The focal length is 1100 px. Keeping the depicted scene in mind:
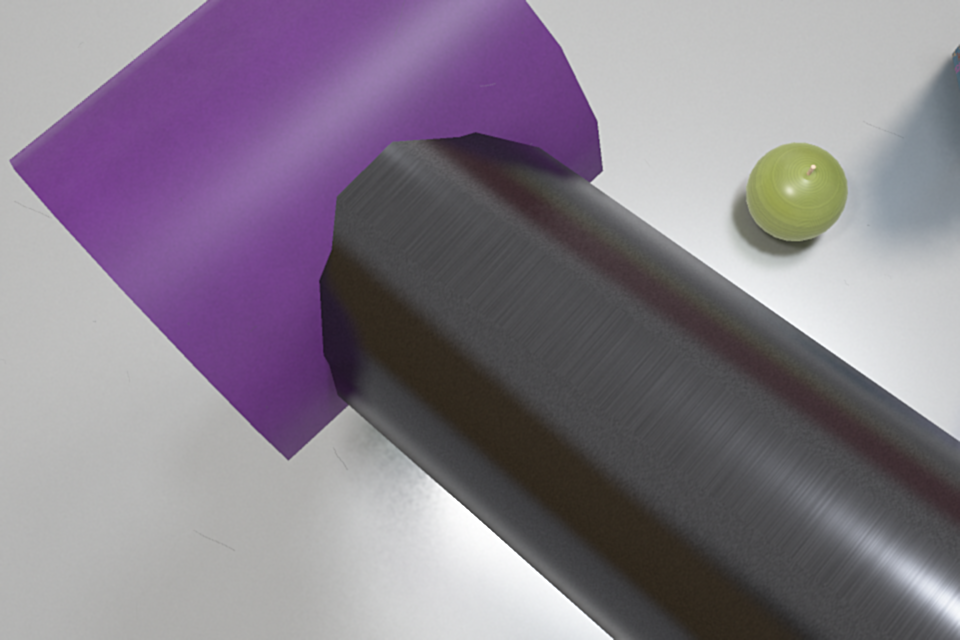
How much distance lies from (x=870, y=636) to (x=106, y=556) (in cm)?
57.7

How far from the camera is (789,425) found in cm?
17.2

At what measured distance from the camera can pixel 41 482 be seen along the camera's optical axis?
66.9 centimetres

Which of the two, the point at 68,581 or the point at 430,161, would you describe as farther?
the point at 68,581

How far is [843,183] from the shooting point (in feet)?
2.181

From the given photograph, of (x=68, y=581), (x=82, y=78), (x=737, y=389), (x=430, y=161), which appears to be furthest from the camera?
(x=82, y=78)

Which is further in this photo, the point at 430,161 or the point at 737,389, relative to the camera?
the point at 430,161

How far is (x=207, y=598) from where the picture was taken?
2.128 feet

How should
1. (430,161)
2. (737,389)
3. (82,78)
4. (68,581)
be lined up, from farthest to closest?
(82,78) → (68,581) → (430,161) → (737,389)

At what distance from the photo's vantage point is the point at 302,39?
20.3cm

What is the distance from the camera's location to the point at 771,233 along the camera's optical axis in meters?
0.684

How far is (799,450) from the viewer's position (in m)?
0.170

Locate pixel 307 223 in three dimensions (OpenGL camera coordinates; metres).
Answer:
(-0.031, 0.017, -0.199)

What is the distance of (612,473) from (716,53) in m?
0.617

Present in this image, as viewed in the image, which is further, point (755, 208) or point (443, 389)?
point (755, 208)

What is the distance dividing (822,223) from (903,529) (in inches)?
20.85

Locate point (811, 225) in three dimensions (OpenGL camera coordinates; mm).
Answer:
(199, 57, -664)

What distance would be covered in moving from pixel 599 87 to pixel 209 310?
0.577m

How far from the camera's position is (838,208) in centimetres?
66.5

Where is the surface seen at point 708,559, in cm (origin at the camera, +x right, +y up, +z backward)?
(3.5, -3.7, -17.0)

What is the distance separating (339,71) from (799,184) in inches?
19.88

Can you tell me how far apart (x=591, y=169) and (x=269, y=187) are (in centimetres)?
7.3

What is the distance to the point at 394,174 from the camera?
200 millimetres
